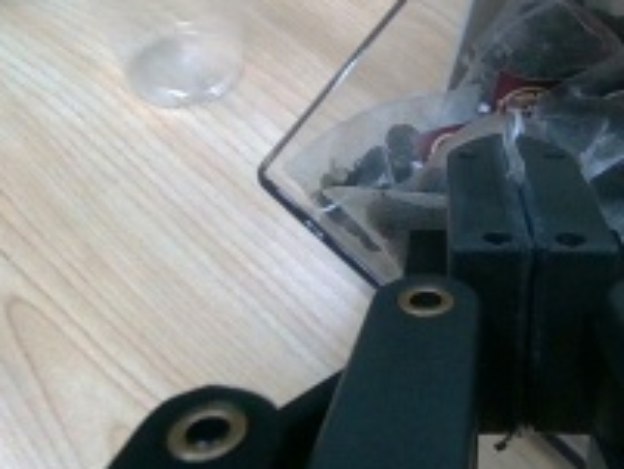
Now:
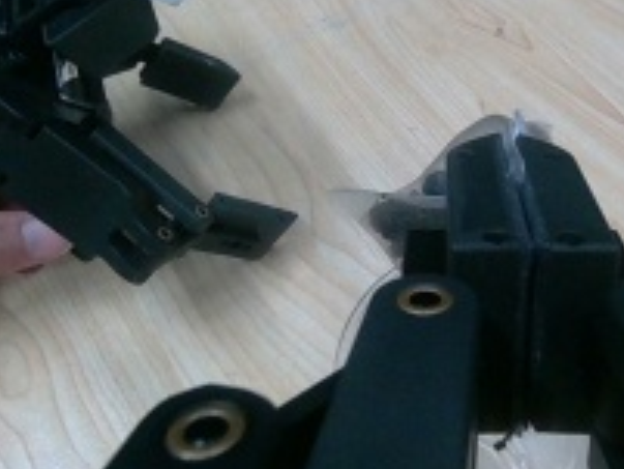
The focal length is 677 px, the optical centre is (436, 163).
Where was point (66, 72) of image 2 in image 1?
moved
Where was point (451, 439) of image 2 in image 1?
on the gripper
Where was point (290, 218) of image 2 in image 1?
out of view
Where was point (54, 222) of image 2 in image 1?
out of view
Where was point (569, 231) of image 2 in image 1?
on the gripper
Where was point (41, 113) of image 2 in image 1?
out of view
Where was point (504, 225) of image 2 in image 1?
on the gripper
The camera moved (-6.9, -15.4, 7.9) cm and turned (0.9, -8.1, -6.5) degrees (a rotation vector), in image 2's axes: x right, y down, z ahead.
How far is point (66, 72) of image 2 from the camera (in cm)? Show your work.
Match in image 1: it moved, so can't triangulate
Estimated depth: about 21.4 cm
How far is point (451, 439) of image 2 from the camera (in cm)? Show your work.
Match in image 1: it moves with the camera, so can't triangulate
Estimated depth: about 5.5 cm
